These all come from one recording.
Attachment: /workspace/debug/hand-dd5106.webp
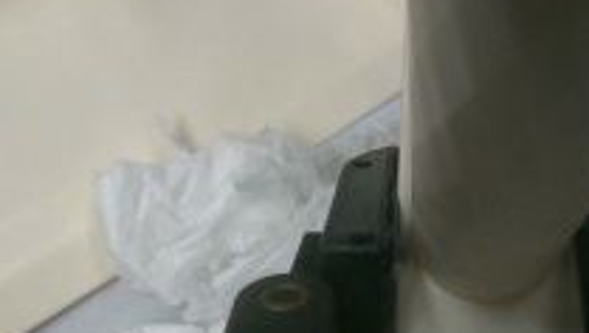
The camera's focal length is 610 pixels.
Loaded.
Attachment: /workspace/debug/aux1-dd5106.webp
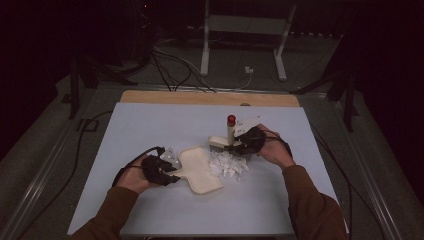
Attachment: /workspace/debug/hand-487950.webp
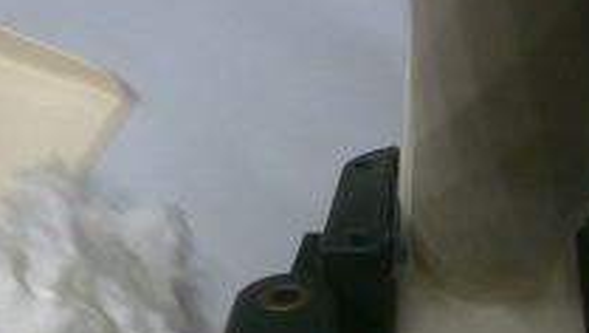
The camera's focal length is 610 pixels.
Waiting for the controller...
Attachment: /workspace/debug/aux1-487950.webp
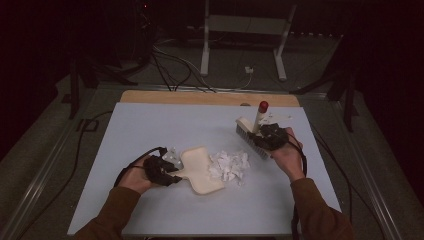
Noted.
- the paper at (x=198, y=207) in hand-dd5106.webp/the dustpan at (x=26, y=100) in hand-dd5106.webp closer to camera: paper
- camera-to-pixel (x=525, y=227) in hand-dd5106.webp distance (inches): 2.6
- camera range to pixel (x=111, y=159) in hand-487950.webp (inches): 9.6
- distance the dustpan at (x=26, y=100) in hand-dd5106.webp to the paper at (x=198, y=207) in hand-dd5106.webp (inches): 2.7
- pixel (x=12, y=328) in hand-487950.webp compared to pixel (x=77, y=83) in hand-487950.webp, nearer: pixel (x=12, y=328) in hand-487950.webp
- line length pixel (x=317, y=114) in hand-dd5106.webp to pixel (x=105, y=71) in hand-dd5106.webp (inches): 2.7
